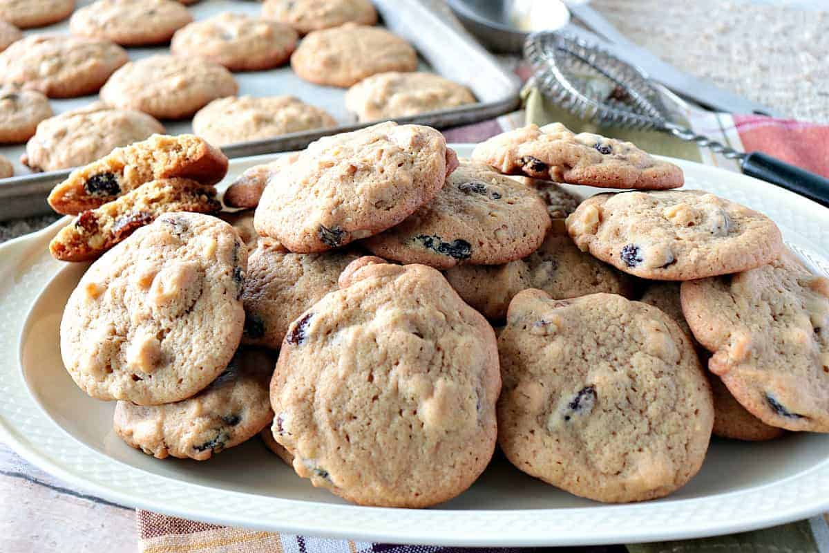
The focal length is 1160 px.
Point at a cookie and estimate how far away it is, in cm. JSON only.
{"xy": [387, 387], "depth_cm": 32.5}
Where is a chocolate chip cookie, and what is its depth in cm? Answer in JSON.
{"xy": [673, 235], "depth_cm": 34.7}
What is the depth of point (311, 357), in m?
0.332
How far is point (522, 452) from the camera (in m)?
0.332
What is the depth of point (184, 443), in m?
0.337
